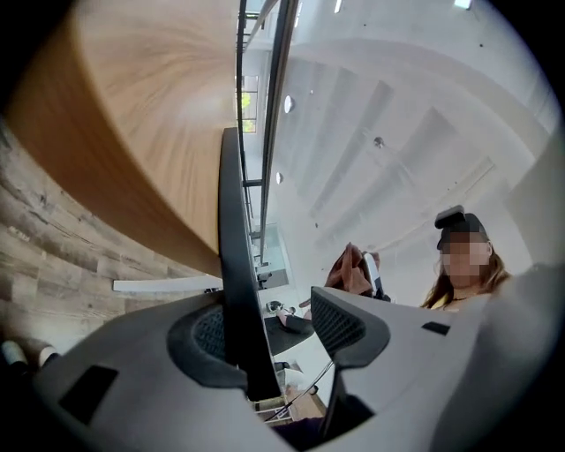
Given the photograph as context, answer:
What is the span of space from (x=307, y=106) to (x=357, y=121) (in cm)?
291.4

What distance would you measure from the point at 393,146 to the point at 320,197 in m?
3.33

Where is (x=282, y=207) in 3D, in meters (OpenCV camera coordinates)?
(0.013, -0.877, 6.912)

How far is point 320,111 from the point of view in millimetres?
3937

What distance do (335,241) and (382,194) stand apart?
8.000 feet

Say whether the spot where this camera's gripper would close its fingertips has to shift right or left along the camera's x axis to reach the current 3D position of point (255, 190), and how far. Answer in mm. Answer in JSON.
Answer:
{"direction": "left", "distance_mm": 1413}

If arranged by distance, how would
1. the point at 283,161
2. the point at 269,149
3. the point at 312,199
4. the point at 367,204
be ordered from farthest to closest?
the point at 283,161 → the point at 312,199 → the point at 367,204 → the point at 269,149

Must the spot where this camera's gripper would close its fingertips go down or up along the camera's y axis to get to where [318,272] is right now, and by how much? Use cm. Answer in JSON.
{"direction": "down", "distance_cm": 220.9}

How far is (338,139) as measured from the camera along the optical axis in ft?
11.98

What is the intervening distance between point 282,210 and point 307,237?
1.89m

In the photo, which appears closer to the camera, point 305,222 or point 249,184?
point 249,184

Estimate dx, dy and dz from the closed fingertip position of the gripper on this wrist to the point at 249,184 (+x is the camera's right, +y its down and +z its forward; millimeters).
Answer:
(-327, -437, 1157)

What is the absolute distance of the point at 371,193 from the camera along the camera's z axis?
2.93 meters

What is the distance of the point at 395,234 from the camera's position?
7.797 feet

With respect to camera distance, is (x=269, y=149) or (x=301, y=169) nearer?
(x=269, y=149)

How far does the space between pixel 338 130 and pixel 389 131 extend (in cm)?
185.7

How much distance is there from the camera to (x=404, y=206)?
211.0 centimetres

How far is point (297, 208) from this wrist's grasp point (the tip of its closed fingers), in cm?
671.1

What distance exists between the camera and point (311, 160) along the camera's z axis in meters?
5.32

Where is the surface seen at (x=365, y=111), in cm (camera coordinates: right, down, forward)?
(212.2, -283.6, 244.0)

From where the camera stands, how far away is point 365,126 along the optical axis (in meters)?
2.63

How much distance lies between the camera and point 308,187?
235.56 inches

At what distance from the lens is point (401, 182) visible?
6.922ft

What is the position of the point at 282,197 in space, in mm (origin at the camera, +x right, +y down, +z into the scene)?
(61, -1415, 7025)

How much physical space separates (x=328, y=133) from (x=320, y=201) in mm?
2598

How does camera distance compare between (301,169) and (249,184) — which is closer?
(249,184)

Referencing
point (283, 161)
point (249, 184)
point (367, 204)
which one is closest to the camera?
point (249, 184)
